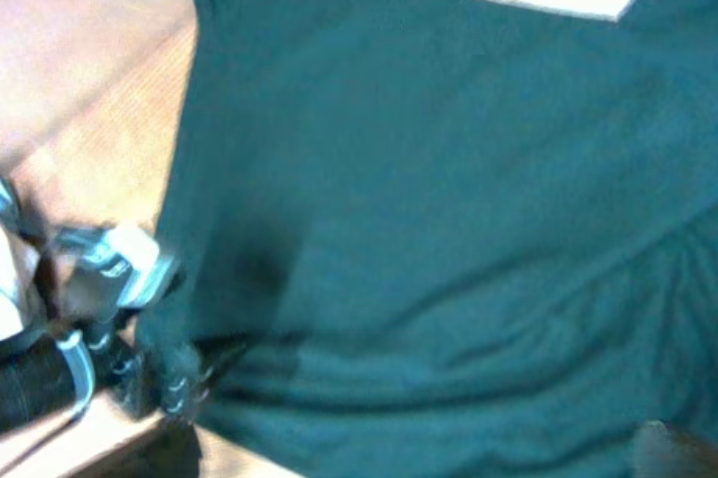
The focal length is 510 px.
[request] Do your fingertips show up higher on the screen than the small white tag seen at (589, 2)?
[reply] no
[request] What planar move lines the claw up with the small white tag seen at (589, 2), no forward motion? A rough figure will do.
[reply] 12 centimeters to the right and 9 centimeters up
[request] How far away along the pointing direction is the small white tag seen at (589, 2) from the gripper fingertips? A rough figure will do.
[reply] 32 centimeters
